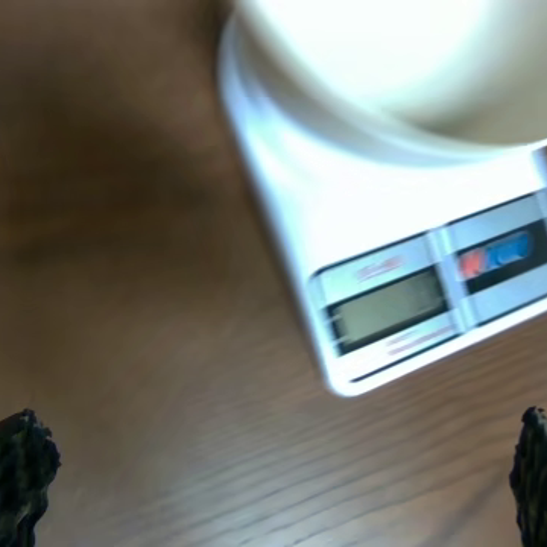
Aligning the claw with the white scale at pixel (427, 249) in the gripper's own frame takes 2.8 inches to the right and 1.1 inches down.
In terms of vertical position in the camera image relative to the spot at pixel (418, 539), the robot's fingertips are further up.
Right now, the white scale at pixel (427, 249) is 6.9 inches from the gripper tips.
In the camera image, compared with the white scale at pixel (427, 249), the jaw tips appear lower.
